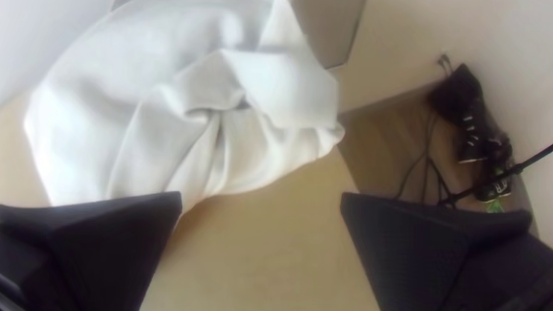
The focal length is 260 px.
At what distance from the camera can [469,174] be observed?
1.05 m

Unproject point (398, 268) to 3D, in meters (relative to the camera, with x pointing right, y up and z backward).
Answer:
(0.038, -0.036, -0.069)

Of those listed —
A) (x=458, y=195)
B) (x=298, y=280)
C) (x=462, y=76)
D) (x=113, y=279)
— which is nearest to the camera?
(x=113, y=279)

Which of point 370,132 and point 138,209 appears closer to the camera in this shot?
point 138,209

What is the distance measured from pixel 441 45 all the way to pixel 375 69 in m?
0.34

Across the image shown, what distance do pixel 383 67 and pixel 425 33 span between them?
0.20m

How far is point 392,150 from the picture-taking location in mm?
1093

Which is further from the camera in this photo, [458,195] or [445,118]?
[445,118]

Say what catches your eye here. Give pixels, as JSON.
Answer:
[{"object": "crumpled shirt", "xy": [188, 97]}]

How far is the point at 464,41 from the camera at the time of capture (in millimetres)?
806

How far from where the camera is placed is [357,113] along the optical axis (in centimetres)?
109.0

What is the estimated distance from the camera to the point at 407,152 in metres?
1.09

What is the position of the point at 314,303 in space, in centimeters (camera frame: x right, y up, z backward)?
(2.8, -10.5, -15.9)

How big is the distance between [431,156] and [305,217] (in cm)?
116.2

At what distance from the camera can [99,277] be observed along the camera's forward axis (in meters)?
0.05

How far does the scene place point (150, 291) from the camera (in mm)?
158

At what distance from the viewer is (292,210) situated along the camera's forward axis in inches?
7.19

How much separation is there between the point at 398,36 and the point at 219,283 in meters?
0.79
